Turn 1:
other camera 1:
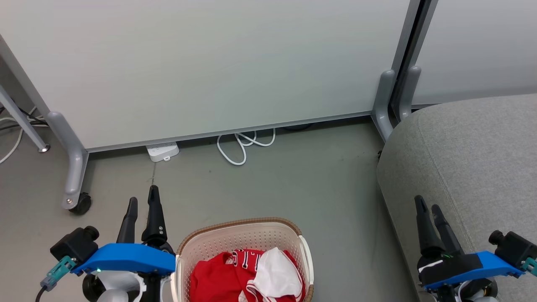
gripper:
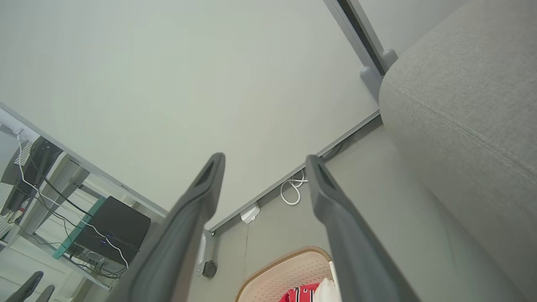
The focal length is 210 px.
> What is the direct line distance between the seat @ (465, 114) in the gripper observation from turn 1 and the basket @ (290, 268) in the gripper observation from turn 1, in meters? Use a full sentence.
The direct distance between the seat @ (465, 114) in the gripper observation from turn 1 and the basket @ (290, 268) in the gripper observation from turn 1 works out to 0.473 m.
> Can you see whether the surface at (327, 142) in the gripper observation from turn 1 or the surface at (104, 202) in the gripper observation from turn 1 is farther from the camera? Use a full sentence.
Measured from the camera, the farther of the surface at (327, 142) in the gripper observation from turn 1 and the surface at (104, 202) in the gripper observation from turn 1 is the surface at (104, 202) in the gripper observation from turn 1.
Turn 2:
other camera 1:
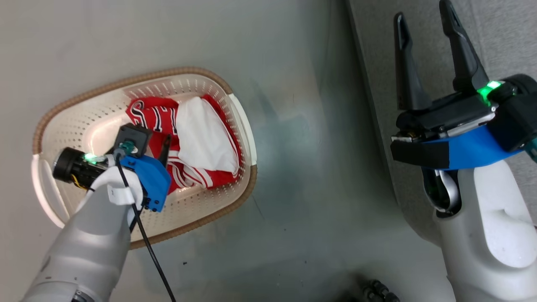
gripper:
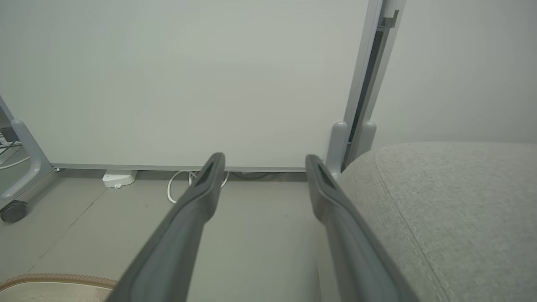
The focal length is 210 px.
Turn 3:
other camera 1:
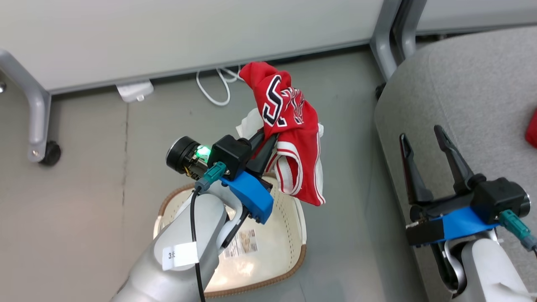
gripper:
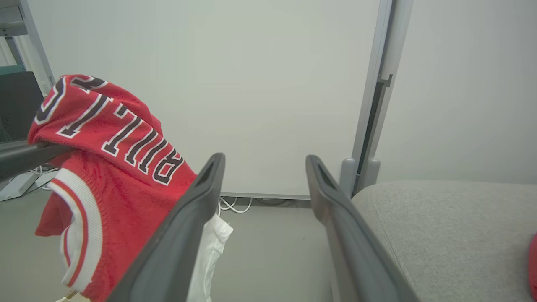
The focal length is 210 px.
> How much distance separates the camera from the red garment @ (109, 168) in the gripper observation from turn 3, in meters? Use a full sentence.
The red garment @ (109, 168) in the gripper observation from turn 3 is at a depth of 0.162 m.
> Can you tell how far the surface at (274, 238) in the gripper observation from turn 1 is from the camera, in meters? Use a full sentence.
The distance from the camera to the surface at (274, 238) in the gripper observation from turn 1 is 0.771 m.
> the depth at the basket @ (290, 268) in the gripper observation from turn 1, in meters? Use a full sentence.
The photo places the basket @ (290, 268) in the gripper observation from turn 1 at a depth of 0.505 m.
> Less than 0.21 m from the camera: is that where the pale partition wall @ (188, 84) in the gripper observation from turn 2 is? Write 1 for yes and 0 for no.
0
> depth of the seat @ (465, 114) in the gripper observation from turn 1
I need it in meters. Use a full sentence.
The z-distance from the camera to the seat @ (465, 114) in the gripper observation from turn 1 is 0.212 m.
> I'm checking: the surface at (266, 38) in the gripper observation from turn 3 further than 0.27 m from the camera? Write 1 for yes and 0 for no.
1
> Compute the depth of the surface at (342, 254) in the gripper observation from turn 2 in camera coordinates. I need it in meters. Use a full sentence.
From where the picture was taken, the surface at (342, 254) in the gripper observation from turn 2 is about 0.063 m away.
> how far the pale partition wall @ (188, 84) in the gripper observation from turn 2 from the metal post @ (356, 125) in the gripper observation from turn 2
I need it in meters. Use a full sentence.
The estimated distance from the metal post @ (356, 125) in the gripper observation from turn 2 to the pale partition wall @ (188, 84) in the gripper observation from turn 2 is 0.457 m.
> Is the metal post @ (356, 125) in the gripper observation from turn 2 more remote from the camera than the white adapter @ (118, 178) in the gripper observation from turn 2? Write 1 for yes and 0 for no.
0
